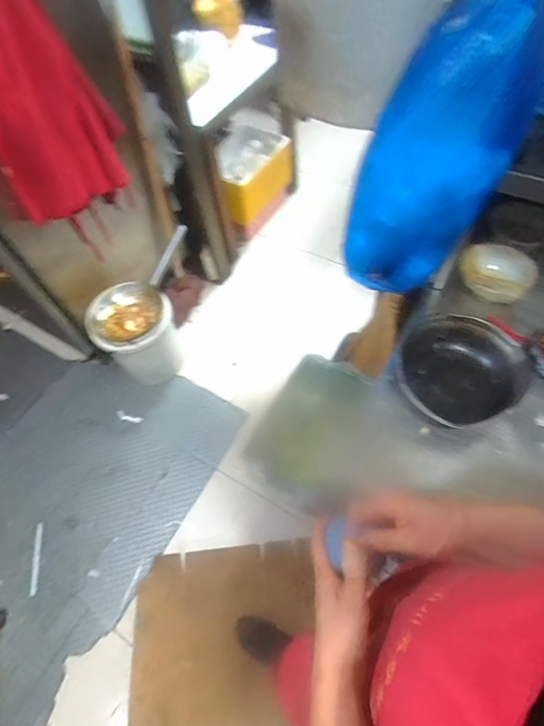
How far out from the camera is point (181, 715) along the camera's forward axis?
3.769ft

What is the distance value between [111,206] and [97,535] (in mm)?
1132

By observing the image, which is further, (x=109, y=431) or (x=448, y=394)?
(x=109, y=431)

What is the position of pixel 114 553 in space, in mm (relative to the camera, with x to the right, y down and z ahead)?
(-542, 654, 1345)

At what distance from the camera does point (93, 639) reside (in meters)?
1.230

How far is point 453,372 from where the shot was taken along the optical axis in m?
0.771

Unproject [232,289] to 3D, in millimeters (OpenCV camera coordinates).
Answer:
(-185, -345, 1841)

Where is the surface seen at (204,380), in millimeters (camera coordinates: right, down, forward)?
(-292, 73, 1685)

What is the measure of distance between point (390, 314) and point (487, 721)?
1142 mm

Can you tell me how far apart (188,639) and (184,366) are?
97.3 cm

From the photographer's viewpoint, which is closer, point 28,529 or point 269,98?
point 28,529

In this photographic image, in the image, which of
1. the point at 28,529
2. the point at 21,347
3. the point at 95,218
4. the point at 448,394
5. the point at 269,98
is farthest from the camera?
the point at 21,347

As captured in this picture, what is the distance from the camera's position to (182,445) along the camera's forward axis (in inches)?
60.62

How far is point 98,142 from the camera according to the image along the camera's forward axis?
1106 millimetres

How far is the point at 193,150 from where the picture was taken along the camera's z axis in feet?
4.612

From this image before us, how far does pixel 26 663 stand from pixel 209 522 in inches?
26.12

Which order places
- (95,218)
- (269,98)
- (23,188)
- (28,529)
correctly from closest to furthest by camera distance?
(23,188) → (95,218) → (28,529) → (269,98)

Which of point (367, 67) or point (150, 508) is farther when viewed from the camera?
point (150, 508)

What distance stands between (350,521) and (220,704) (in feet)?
3.662

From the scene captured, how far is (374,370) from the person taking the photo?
147.2 centimetres

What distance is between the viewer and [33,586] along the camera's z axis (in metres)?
1.301

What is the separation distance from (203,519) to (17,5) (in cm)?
145.4

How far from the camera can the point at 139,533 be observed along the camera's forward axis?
1.377 m
